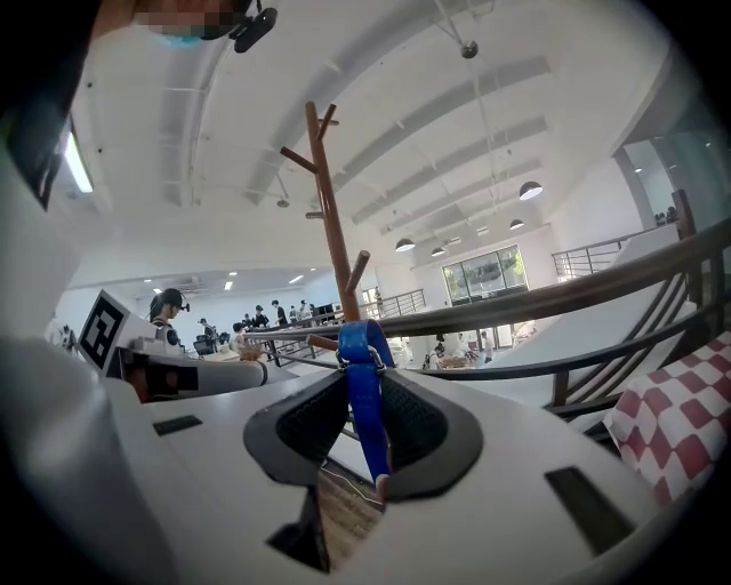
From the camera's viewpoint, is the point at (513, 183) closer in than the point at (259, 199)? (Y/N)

N

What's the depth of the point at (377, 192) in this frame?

It's 4.0 m away.

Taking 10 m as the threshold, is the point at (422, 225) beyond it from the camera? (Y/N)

N

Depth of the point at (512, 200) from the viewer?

Somewhere near 4.2 m.

